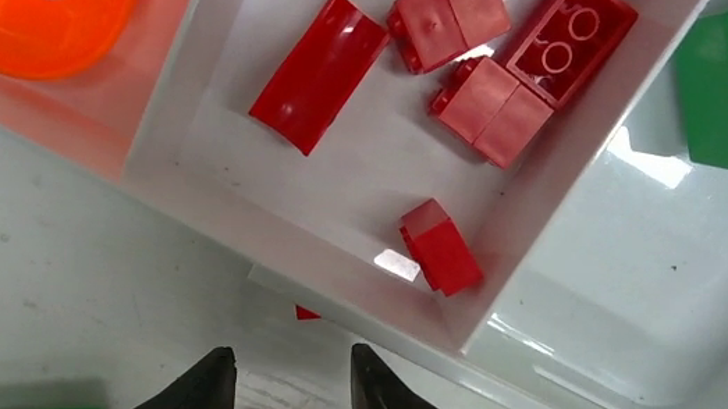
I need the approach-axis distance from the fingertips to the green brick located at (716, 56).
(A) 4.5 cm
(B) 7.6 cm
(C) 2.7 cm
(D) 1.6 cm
C

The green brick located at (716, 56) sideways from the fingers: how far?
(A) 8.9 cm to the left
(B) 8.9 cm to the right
B

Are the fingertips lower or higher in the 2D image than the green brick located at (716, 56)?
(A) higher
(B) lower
B

